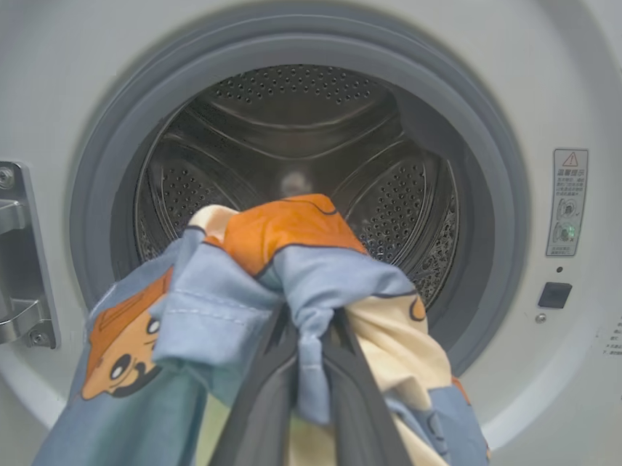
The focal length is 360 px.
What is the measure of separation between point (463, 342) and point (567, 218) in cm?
12.1

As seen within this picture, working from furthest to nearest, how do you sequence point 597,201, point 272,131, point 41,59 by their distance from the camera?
point 272,131
point 597,201
point 41,59

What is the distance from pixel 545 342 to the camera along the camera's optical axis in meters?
0.298

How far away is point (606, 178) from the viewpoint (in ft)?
0.836

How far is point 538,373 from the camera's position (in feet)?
0.995

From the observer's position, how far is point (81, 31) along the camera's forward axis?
197mm

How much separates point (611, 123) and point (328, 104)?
1.223 ft

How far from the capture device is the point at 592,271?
277mm

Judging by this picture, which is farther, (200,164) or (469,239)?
(200,164)

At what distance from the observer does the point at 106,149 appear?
0.216m

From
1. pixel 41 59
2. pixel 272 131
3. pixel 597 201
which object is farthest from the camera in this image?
pixel 272 131

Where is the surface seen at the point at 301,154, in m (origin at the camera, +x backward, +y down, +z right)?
(-0.558, -0.118, -0.017)

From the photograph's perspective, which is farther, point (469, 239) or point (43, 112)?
point (469, 239)

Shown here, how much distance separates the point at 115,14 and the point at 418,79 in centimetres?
17.4

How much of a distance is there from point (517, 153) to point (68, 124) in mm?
285

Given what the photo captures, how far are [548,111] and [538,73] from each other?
0.026 m

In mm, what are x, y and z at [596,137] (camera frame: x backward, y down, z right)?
(-247, -64, 192)

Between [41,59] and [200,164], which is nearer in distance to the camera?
[41,59]

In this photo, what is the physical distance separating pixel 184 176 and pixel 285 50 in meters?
0.411

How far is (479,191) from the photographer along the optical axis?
0.873 feet

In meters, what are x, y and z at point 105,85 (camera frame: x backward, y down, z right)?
(-0.207, -0.085, -0.118)

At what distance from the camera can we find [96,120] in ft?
0.698

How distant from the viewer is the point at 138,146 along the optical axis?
217 millimetres
